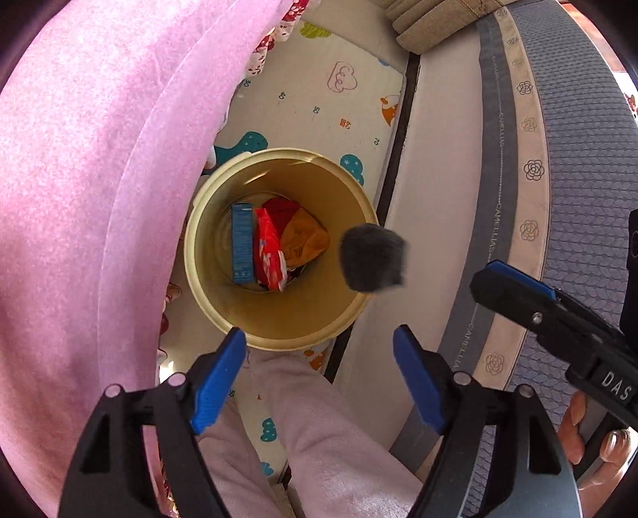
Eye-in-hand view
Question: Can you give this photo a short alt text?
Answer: A black gripper with blue tips reaches towards a fuzzy dark grey object beside a yellowish bin holding a few small items.

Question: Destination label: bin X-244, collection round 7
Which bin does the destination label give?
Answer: The label gives bin X-244.

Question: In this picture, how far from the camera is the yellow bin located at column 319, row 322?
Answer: roughly 38.9 cm

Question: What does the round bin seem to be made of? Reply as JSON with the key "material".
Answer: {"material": "plastic"}

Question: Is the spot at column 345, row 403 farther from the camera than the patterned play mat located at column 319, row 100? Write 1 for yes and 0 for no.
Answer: 0

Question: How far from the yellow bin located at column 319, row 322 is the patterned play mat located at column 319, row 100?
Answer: roughly 57.3 cm

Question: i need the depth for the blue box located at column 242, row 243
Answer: roughly 50.1 cm

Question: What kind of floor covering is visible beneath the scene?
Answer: A pale mat with colourful printed pictures

